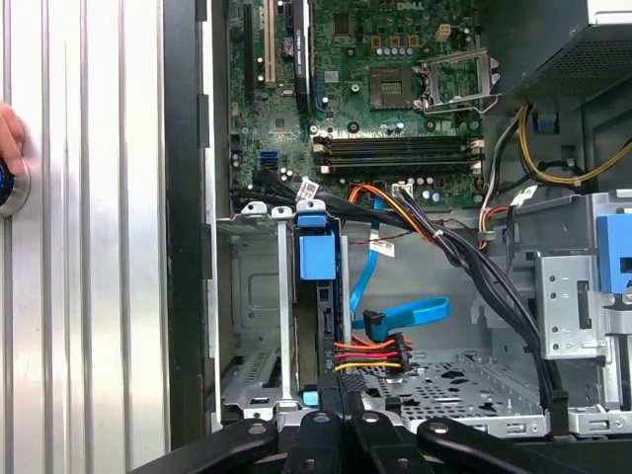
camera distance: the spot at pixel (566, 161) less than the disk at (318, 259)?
no
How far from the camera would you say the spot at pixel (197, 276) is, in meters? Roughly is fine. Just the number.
0.22
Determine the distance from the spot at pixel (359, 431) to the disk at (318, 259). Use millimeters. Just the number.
135
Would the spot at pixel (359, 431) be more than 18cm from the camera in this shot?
no
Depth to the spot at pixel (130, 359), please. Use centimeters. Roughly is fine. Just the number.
39
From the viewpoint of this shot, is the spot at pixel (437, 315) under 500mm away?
yes
